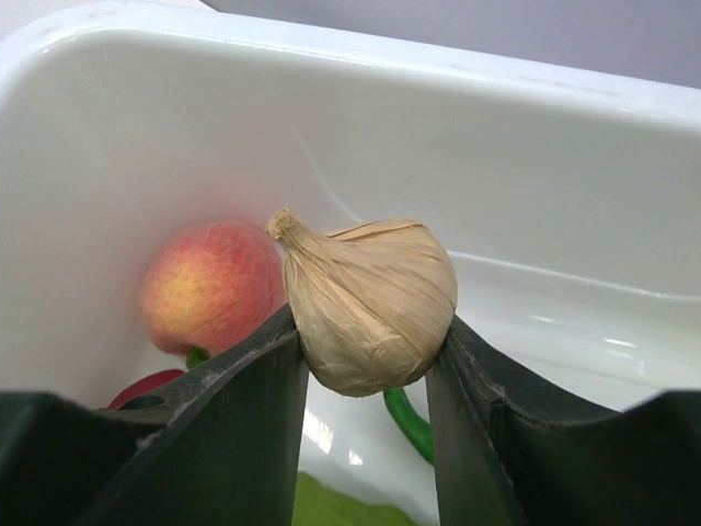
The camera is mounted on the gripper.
Tell me: the tub at (x=572, y=164) or the pale tan garlic bulb at (x=369, y=297), which is nearer the camera? Use a full sentence.
Between the tub at (x=572, y=164) and the pale tan garlic bulb at (x=369, y=297), the lens is nearest to the pale tan garlic bulb.
Is the spot at (x=7, y=266) less than 69 mm from the camera? Yes or no?
No.
Check: the spot at (x=172, y=335) nearer than 100 mm to camera? Yes or no?
No.
How far into the scene is the spot at (x=248, y=46), counting from the camera, in mm? No need to be exact. Use a full sentence.
The distance from the camera to the spot at (x=248, y=46) is 161 mm.
Where along the depth axis is the spot at (x=317, y=327), counting from the camera, in mm? No need to be exact. Use a full sentence.
The camera depth at the spot at (x=317, y=327) is 109 mm.
